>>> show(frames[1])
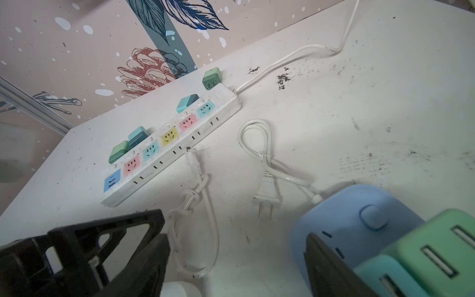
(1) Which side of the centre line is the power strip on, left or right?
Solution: Left
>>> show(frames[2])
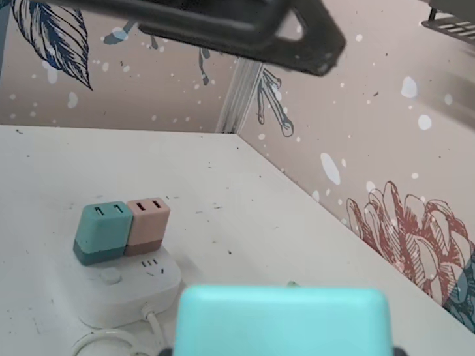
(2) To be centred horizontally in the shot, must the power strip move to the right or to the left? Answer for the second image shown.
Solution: Right
